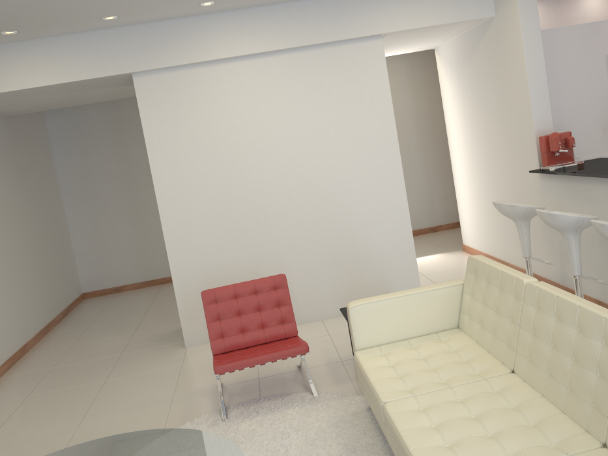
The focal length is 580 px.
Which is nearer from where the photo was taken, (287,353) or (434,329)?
(434,329)

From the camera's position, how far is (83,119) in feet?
28.8

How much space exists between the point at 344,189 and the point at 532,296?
3063 mm

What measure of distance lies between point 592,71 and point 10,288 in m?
6.61

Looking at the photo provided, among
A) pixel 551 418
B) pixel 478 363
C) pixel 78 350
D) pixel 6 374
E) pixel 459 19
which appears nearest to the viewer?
pixel 551 418

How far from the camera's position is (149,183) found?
9.00 m

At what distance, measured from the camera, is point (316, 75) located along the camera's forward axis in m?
5.68

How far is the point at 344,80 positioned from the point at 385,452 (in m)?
3.61

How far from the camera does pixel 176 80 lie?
5.54m

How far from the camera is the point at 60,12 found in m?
4.58

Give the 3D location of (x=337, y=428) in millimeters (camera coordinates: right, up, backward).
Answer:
(212, -1279, -3755)

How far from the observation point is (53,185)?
8.59 metres

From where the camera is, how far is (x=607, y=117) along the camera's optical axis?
5.66 m

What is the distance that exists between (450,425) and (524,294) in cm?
82

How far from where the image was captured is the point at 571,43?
5.52 metres

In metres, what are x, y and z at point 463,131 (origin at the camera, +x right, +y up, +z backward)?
(1.99, 1.20, -7.12)

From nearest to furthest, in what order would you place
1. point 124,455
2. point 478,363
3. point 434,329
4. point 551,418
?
point 551,418 < point 124,455 < point 478,363 < point 434,329

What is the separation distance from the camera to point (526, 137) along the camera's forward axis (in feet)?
18.3

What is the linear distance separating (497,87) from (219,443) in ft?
15.2

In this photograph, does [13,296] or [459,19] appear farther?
[13,296]

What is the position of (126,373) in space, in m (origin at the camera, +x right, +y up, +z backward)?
(-1.65, -1.35, -5.46)

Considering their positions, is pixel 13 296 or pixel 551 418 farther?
pixel 13 296

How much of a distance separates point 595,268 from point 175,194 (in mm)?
3872
